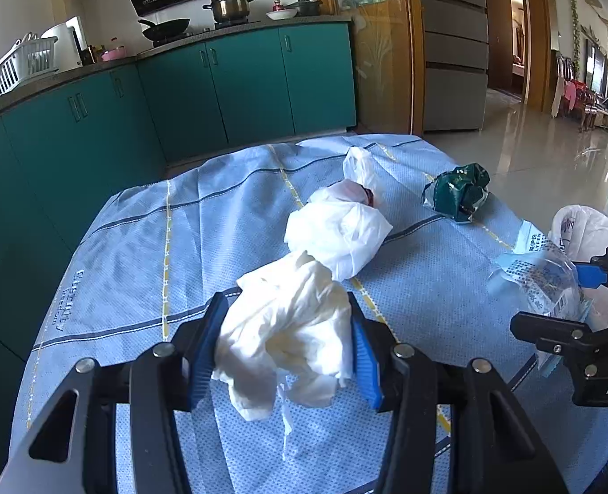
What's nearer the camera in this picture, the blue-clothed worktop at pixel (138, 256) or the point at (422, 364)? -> The nearer one is the point at (422, 364).
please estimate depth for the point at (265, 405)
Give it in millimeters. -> Around 95 mm.
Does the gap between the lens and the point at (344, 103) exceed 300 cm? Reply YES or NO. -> NO.
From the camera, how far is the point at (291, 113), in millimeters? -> Its depth is about 1527 mm.
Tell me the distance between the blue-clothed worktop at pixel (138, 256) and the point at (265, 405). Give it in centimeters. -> ~23.2 cm
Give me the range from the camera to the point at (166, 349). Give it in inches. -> About 2.8 in.
